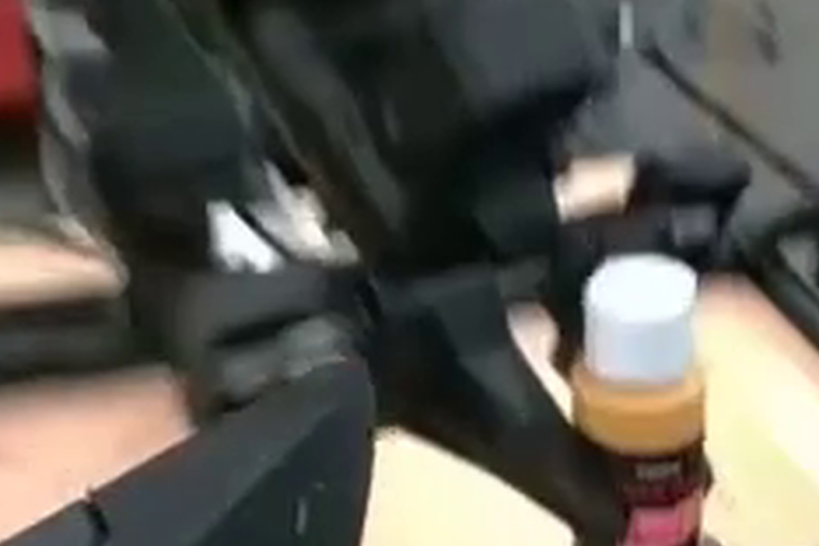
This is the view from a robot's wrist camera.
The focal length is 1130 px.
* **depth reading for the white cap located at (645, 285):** 0.27 m
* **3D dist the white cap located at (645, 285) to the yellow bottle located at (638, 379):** 0.02 m
